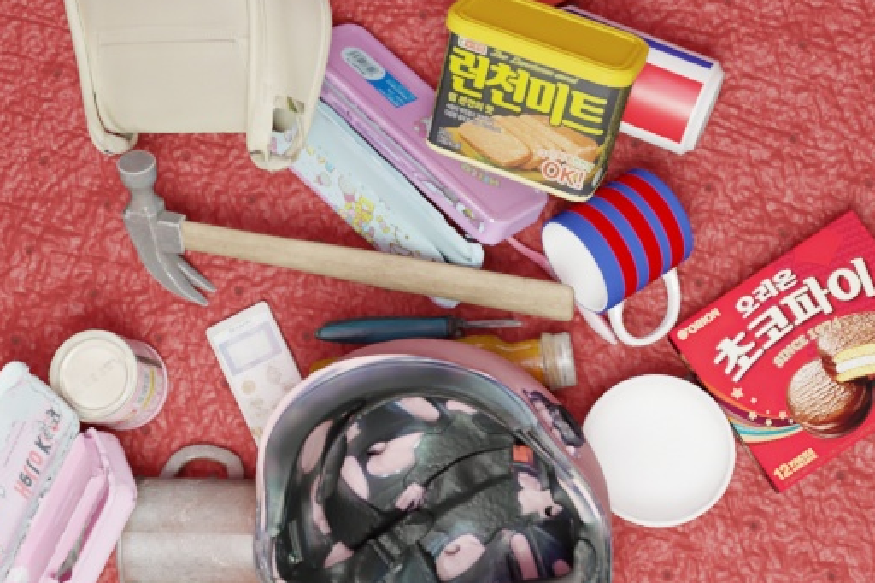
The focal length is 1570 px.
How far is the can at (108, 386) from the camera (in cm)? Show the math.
Opposite edges: (49, 380), (169, 380)
True size parallel to the image plane: about 8.7 cm
Apparent size = 169 - 49 = 120 px
Distance from the camera = focal length * true size / apparent size = 1570 * 8.7 / 120 = 113.8 cm
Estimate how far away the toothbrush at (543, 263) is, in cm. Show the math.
Opposite edges: (512, 238), (616, 343)
True size parallel to the image plane: about 10.7 cm
Apparent size = sqrt((616 - 512)^2 + (343 - 238)^2) = 148 px
Distance from the camera = focal length * true size / apparent size = 1570 * 10.7 / 148 = 113.5 cm
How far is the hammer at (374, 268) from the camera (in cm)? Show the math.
Opposite edges: (118, 173), (570, 320)
True size parallel to the image plane: about 33.4 cm
Apparent size = sqrt((570 - 118)^2 + (320 - 173)^2) = 475 px
Distance from the camera = focal length * true size / apparent size = 1570 * 33.4 / 475 = 110.4 cm
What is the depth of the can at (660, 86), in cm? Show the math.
Opposite edges: (563, 7), (721, 66)
True size parallel to the image plane: about 12.0 cm
Apparent size = sqrt((721 - 563)^2 + (66 - 7)^2) = 169 px
Distance from the camera = focal length * true size / apparent size = 1570 * 12.0 / 169 = 111.5 cm
